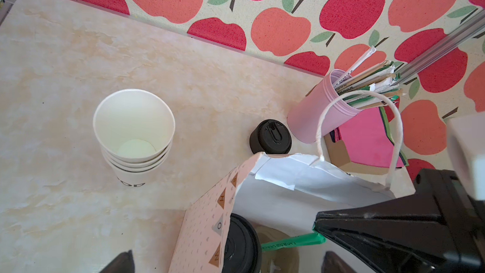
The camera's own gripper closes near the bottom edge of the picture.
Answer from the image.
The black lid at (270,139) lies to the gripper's right.
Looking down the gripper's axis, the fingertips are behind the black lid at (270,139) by 34 cm.
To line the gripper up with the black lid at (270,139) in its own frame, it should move 9 cm to the right and 11 cm down.
